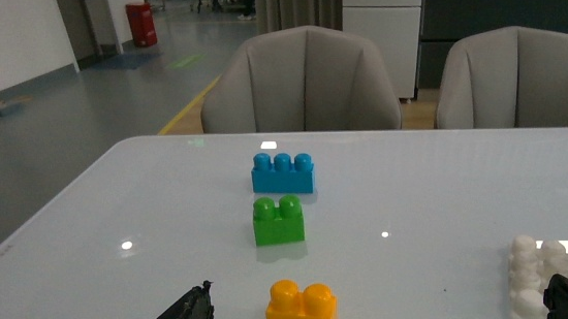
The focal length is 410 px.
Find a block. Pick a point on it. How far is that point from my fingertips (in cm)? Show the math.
Where the fingertips would meet: at (366, 279), depth ≈ 10.2 cm
Block: at (302, 313), depth ≈ 38.3 cm
Forward = object depth − fingertip depth = 38.3 − 10.2 = 28.1 cm
Right of the fingertips ≈ -3.6 cm
Down from the fingertips ≈ 9.0 cm
Total distance = √(forward² + right² + down²) = √(28.1² + (-3.6)² + 9.0²) = 29.7 cm
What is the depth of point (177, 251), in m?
0.54
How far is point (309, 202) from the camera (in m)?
0.63
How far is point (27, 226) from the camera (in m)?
0.60
